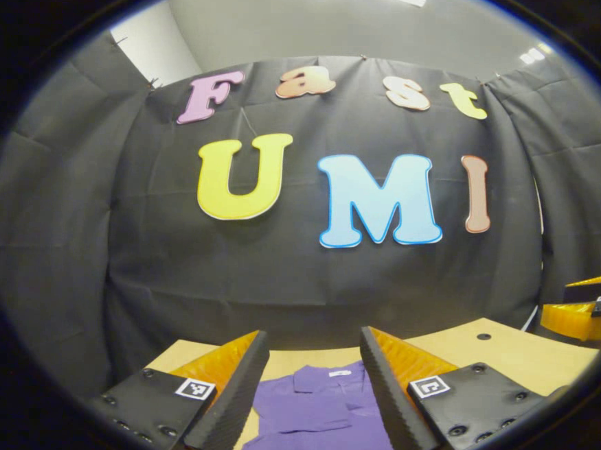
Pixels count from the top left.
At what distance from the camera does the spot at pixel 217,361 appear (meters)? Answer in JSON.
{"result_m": 0.089}
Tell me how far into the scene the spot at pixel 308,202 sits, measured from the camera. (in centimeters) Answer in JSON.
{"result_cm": 67.7}
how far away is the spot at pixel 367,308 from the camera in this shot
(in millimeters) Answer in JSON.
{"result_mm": 604}
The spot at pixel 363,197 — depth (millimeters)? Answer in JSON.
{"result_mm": 649}
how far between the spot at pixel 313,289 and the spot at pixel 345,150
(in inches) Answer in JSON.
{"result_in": 20.7}
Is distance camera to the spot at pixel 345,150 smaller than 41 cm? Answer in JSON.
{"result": false}
